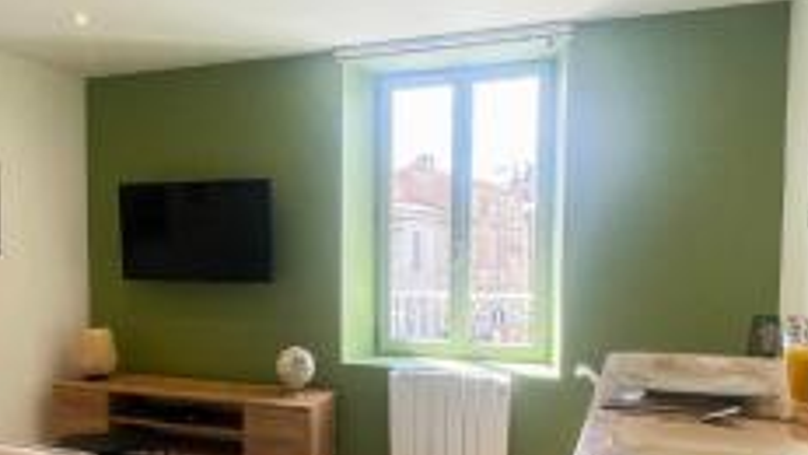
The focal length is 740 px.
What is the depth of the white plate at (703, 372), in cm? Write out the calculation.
Edge pixels: (600, 371), (784, 378)
True span ≈ 36.9 cm
Apparent span = √((784 - 600)² + (378 - 371)²) = 184 px
Distance from the camera = focal length × true span / apparent span = 740 × 36.9 / 184 = 148.4 cm
